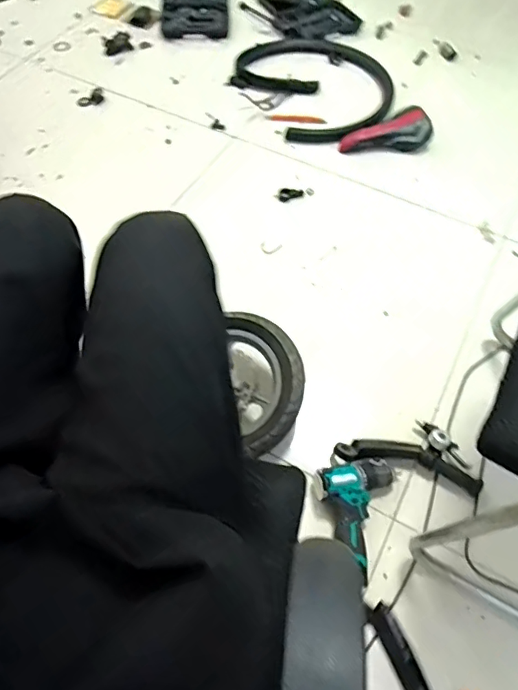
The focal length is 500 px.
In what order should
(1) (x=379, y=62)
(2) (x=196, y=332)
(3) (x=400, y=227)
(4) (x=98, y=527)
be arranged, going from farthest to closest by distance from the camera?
(1) (x=379, y=62)
(3) (x=400, y=227)
(2) (x=196, y=332)
(4) (x=98, y=527)

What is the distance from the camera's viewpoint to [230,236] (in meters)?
1.23

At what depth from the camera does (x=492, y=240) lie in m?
1.25

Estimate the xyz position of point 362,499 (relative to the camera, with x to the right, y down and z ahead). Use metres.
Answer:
(0.183, 0.272, 0.885)

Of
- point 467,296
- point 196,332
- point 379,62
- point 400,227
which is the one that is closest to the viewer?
point 196,332

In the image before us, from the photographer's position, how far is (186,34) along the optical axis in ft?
5.69

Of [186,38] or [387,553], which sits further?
[186,38]

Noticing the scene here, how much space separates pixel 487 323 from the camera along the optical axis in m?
1.12

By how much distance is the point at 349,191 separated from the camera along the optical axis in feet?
4.47

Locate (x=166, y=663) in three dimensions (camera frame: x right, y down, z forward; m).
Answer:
(-0.053, 0.184, 0.291)

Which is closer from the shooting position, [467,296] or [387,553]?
[387,553]

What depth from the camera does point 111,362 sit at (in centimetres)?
42.7

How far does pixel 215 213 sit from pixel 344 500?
29.99 inches

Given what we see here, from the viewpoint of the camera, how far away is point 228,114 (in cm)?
150.4

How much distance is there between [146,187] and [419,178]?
747 millimetres

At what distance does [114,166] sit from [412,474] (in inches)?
43.66

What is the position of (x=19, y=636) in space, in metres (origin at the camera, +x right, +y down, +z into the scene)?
(-0.141, 0.171, 0.295)

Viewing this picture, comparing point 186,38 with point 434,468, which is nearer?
point 434,468

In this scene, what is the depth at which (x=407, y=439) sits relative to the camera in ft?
3.29

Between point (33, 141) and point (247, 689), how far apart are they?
149.5 cm

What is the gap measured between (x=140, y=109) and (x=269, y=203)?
52.6cm

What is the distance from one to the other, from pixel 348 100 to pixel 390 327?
806 mm

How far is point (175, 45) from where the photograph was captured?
66.53 inches
